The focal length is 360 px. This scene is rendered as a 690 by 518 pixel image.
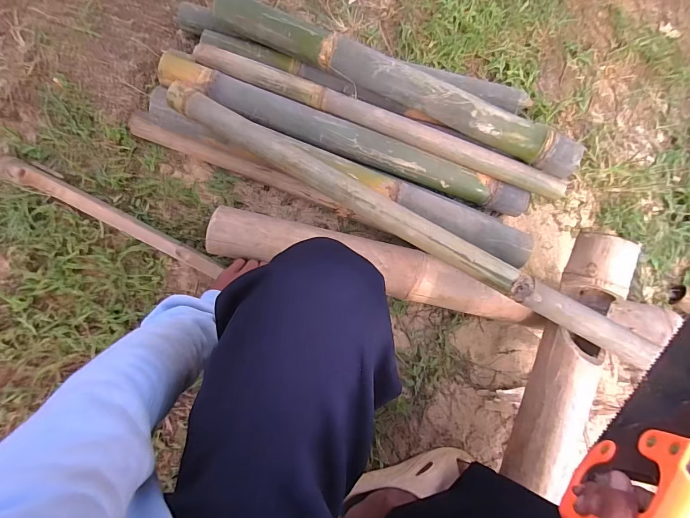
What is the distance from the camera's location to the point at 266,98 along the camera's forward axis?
62.8 cm

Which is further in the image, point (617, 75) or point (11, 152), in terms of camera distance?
point (617, 75)

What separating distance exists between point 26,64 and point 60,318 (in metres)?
0.472

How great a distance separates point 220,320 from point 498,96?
26.59 inches

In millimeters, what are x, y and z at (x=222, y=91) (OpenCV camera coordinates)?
(-206, -282, 611)

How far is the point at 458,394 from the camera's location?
0.664 metres

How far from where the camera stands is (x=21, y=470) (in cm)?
19.5

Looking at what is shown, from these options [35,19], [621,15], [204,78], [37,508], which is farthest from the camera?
[621,15]

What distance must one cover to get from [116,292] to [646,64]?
1211mm

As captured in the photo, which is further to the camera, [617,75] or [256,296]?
[617,75]

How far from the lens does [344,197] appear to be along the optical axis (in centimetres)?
53.2

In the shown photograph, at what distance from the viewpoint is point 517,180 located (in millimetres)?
652

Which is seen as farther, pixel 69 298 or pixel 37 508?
pixel 69 298

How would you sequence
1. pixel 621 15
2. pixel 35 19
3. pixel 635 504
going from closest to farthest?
pixel 635 504 < pixel 35 19 < pixel 621 15

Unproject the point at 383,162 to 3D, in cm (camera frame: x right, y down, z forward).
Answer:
(6.9, -17.3, 65.2)

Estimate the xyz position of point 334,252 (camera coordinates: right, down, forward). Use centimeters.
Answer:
(-0.9, -0.5, 31.1)

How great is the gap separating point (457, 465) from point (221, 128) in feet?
2.164

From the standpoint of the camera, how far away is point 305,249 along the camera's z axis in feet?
1.014

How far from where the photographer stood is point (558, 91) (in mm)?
779

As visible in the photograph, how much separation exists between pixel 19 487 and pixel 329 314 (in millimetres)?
205

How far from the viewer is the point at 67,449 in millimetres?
219

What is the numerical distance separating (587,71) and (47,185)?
44.15 inches

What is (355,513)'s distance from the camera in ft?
1.777
